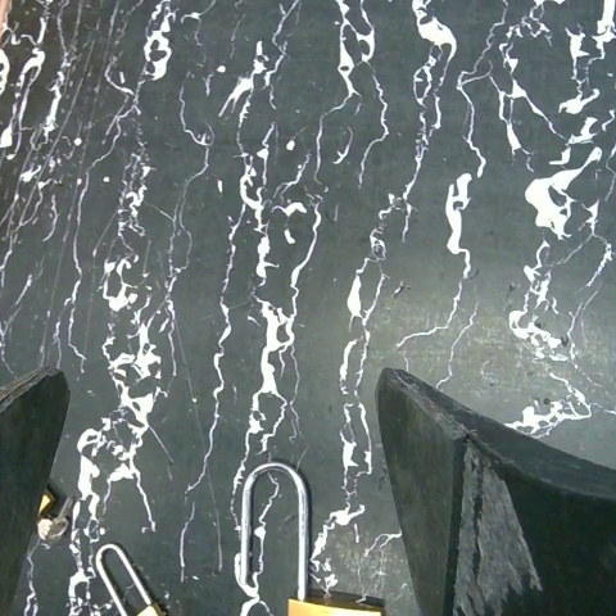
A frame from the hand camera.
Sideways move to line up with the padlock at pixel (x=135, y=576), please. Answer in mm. left by 71 millimetres
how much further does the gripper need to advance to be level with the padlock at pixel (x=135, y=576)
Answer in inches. roughly 1.1 inches
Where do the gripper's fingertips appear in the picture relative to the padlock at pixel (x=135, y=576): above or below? above
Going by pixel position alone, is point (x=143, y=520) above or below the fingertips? below
